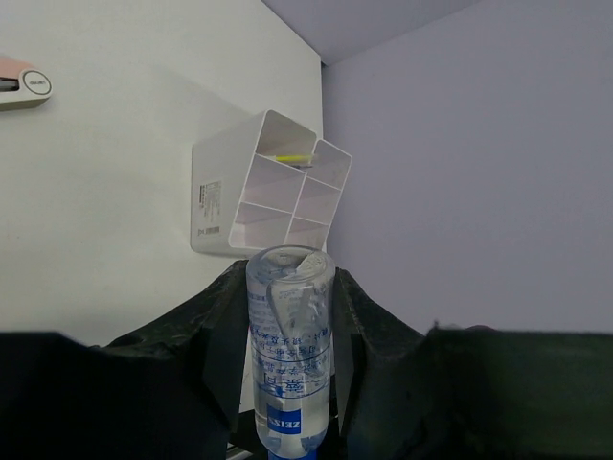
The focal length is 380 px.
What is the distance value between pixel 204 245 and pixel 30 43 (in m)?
0.254

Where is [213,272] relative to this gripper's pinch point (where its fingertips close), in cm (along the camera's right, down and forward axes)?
(-11.5, 3.4, 33.9)

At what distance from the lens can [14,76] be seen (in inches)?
12.10

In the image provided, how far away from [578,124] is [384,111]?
328 mm

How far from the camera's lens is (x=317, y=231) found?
22.55 inches

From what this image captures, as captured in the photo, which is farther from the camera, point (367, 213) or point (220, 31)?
point (367, 213)

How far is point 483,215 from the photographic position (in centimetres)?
62.2

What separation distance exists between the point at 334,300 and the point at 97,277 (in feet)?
1.065

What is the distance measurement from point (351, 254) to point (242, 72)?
0.389m

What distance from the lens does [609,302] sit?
0.514m

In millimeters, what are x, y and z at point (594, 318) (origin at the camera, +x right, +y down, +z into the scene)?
(403, 119, 521)

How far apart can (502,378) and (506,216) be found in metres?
0.648

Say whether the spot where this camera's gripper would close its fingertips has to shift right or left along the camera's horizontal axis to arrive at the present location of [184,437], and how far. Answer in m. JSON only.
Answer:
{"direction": "left", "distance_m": 0.018}

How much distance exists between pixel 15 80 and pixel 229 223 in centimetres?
22.4

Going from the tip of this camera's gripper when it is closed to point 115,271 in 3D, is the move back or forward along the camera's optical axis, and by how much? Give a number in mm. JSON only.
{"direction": "forward", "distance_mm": 231}

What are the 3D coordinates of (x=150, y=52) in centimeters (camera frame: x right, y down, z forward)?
(-18.7, -21.8, 44.8)

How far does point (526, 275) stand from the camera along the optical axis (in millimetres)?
576

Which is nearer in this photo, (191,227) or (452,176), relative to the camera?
(191,227)

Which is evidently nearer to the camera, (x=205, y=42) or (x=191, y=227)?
(x=191, y=227)

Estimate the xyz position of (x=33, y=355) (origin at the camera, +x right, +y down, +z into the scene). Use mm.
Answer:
(-26, 12, 36)

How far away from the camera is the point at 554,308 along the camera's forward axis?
0.550m

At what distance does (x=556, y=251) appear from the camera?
55.8 cm

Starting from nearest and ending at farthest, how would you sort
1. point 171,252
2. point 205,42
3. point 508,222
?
point 171,252 → point 205,42 → point 508,222

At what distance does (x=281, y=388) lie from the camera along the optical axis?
0.140 m

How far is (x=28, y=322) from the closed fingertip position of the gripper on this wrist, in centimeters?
28.8

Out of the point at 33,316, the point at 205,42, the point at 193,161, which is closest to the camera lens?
the point at 33,316

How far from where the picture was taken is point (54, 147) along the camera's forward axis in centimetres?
34.6
